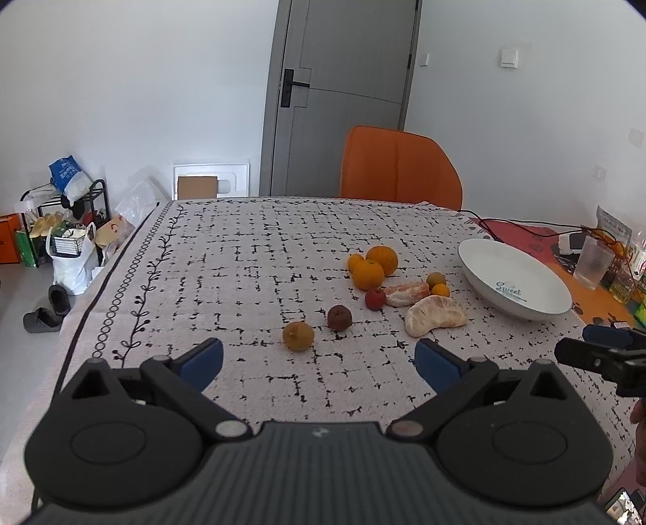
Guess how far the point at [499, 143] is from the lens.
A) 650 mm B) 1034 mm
B)
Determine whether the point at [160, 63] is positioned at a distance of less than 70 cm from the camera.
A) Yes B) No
B)
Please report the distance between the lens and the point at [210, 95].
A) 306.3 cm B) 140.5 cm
B)
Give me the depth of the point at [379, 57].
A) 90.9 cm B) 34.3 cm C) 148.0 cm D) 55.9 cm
C)
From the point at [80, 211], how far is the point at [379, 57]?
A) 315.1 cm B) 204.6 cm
B)
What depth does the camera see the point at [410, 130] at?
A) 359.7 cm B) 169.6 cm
B)
